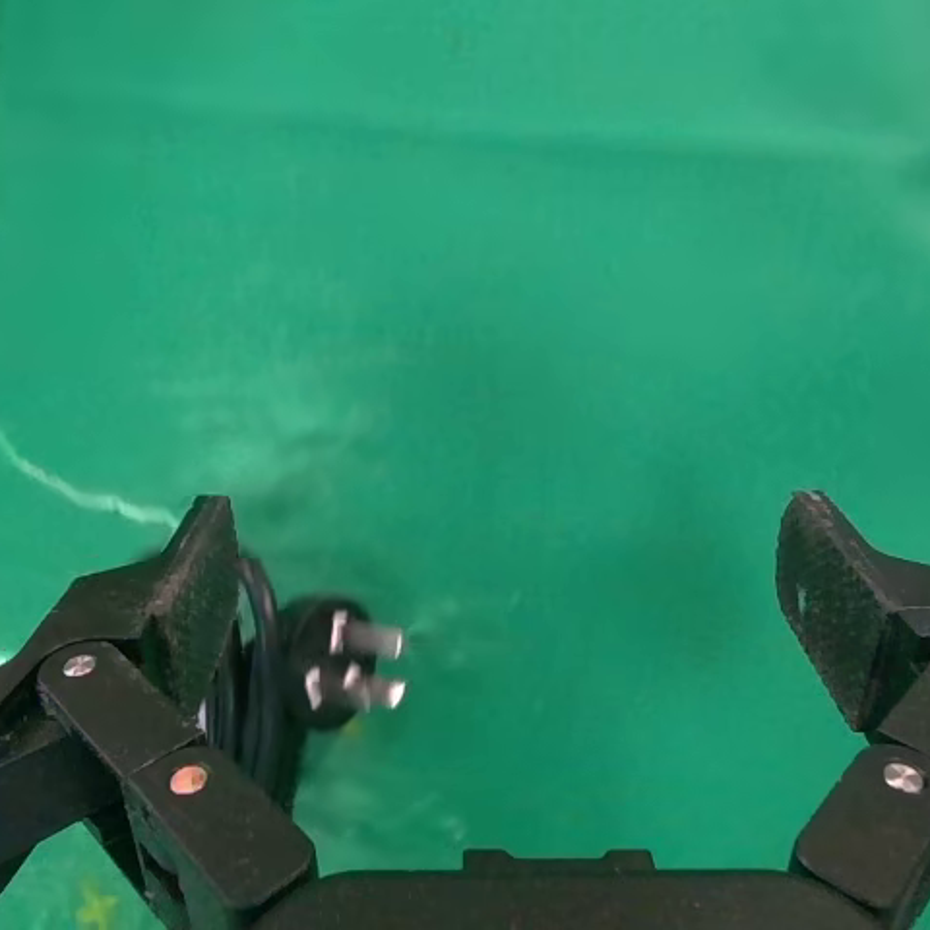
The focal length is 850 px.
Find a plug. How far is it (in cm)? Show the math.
Location: (338, 640)
Edges: (340, 598), (345, 721)
Size in pixels = sqrt((345 - 340)^2 + (721 - 598)^2) = 123 px
True size ≈ 3.4 cm
Depth = focal length * true size / size in pixels = 850 * 3.4 / 123 = 23.5 cm
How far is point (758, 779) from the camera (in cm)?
24.1
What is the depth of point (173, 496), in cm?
26.1
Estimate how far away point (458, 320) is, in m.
0.263
